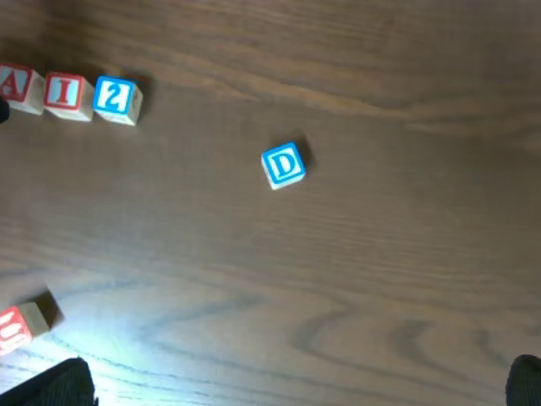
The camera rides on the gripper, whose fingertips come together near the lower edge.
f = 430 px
Query: Lateral offset, tool tip to the block at <118, 97>? Tell me briefly.
Result: Looks like 0.15 meters to the left.
Query: How deep is the block at <118, 97> relative to the fingertips, in the gripper's pointing direction? Tell me briefly.
Result: 0.29 meters along the approach axis.
